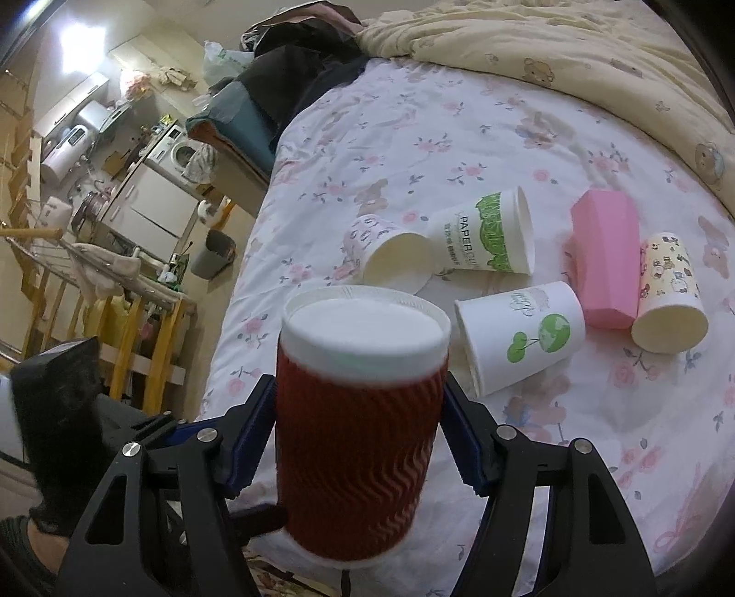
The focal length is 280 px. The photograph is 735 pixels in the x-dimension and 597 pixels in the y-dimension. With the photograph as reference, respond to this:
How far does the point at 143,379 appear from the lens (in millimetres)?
1442

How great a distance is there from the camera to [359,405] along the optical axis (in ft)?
0.26

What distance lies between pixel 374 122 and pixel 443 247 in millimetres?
336

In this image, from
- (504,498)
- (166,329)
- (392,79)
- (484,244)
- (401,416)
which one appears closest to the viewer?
(504,498)

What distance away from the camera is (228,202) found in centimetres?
181.6

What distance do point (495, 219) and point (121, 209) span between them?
8.560 ft

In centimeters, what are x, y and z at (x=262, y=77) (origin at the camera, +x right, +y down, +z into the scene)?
(-23.6, -58.1, 51.7)

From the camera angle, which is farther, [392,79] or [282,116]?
[282,116]

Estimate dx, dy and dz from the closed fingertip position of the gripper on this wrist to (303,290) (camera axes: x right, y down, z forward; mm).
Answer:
(-64, -54, 209)

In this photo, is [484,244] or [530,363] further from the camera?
[484,244]

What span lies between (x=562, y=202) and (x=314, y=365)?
0.28 metres

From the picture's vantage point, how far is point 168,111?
1925 millimetres

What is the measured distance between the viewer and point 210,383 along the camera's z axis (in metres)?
0.32

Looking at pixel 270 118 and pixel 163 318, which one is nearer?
pixel 270 118

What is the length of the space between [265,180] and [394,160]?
13.04 inches

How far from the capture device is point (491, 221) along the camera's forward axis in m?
0.18

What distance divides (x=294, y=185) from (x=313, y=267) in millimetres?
190

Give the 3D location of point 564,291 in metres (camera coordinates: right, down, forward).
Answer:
(0.133, -0.009, 0.144)

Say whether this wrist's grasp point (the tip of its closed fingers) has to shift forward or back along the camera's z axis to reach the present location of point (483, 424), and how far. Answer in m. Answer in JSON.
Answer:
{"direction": "back", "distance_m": 0.050}

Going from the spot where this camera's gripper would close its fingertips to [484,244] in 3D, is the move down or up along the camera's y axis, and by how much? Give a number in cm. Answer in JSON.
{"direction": "up", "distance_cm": 8.1}

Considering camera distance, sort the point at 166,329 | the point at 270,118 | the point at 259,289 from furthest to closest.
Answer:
the point at 166,329 > the point at 270,118 > the point at 259,289

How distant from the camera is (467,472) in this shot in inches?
2.79

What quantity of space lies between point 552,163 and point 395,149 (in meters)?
0.22

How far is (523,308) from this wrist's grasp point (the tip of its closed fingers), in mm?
107

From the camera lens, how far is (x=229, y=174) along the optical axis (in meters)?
0.78

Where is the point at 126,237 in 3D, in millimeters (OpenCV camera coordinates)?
(-1870, -553, 1698)

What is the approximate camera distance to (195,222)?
226.8cm
